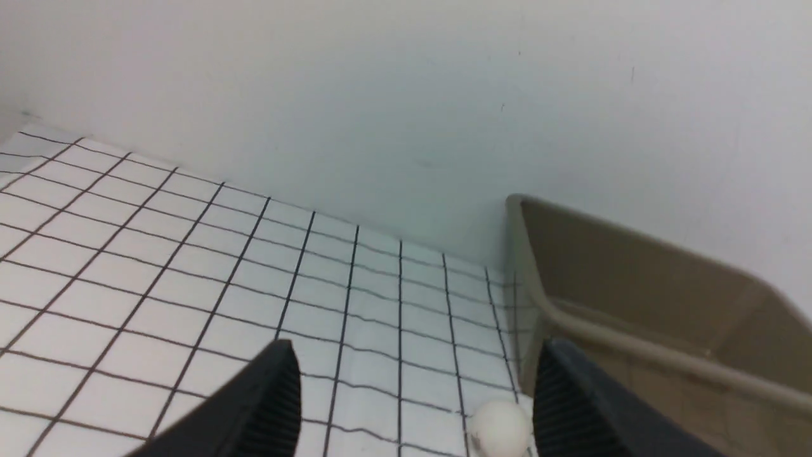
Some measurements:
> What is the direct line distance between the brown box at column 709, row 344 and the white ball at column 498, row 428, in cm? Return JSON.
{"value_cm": 36.0}
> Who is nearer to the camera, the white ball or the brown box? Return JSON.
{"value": "white ball"}
